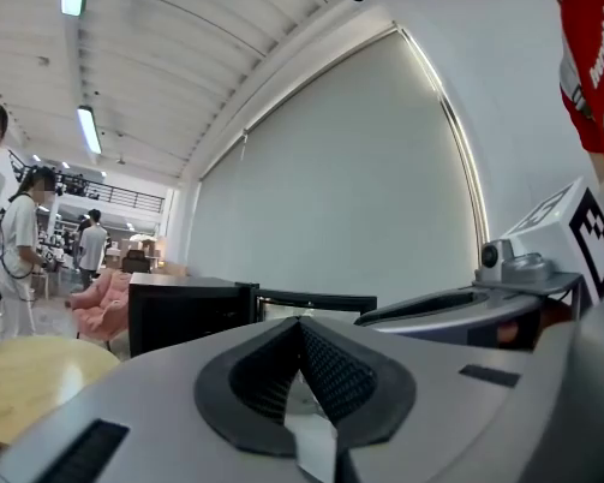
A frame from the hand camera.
Point (375, 185) appears at a camera distance of 79.9 cm.
From where the picture was taken, point (404, 160) is about 70.7 cm away.
From the look of it, point (222, 159) is 226.2 cm from the camera.
Of point (293, 203) and point (210, 120), the one farther from the camera is point (210, 120).
The distance of point (210, 120) from point (404, 160) is about 240.5 cm.
The real-world distance between point (214, 137) and point (293, 203) is approximately 178.5 cm.
The depth at point (460, 219) is 54.9 cm.
